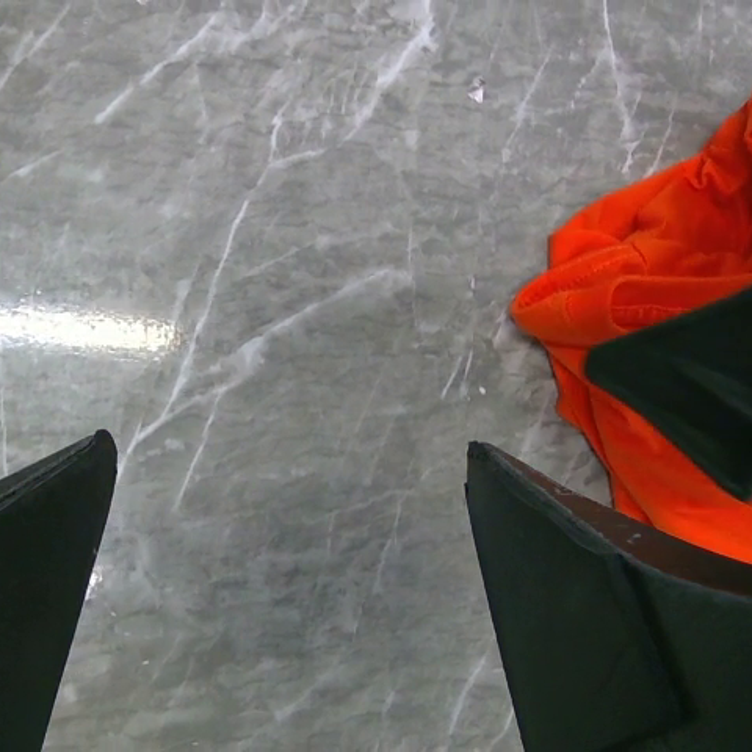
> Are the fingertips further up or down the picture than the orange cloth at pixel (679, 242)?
down
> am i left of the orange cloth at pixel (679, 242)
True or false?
true
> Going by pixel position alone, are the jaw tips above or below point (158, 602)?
above
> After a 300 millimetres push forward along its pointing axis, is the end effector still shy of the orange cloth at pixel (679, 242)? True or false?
false
